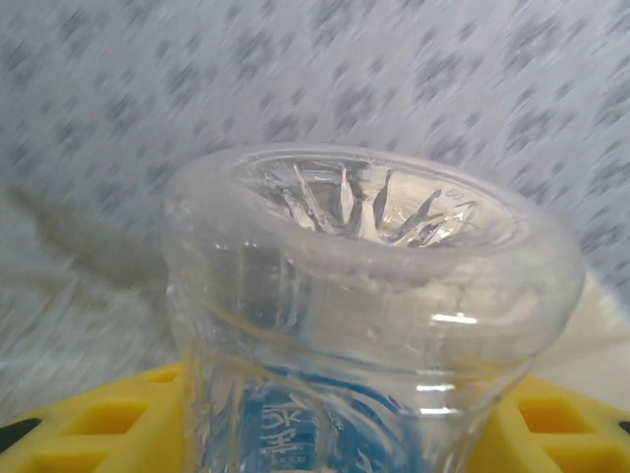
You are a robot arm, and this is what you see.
Estimate how far point <49, 429> lies from point <94, 101> in the physical scene. Use millimetres. No need to be exact.
Answer: 470 millimetres
From the camera, how far is point <92, 371> in millimetres? No need to be exact.
Answer: 393 millimetres
Estimate depth: point <94, 101>. Use millimetres. No need to be exact.
Answer: 436 millimetres
Please report how much more distance separates the camera from point <119, 118> than from point <119, 402>. Use millimetres. No need to be exact.
Answer: 375 millimetres
Does the camera see point <110, 151> at a greater distance than point <49, 429>? Return a boolean.
Answer: true
